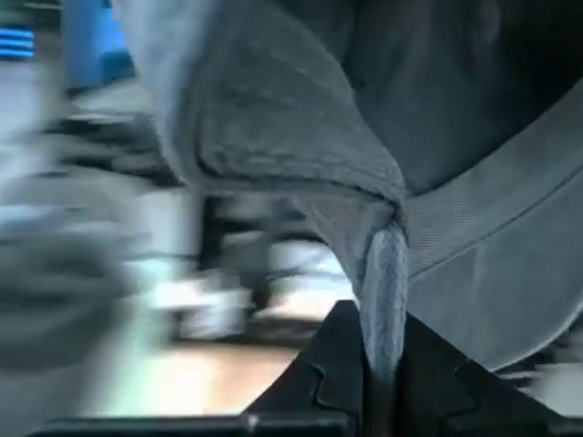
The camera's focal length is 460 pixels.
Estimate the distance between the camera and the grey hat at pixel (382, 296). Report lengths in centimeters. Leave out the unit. 8
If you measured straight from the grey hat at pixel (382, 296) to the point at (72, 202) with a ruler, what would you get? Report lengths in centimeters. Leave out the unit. 49
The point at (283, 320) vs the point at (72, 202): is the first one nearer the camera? no
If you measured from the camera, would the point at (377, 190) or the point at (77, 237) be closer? point at (377, 190)
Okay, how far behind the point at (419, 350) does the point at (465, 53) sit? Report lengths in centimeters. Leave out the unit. 7
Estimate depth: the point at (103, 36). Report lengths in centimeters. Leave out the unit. 100
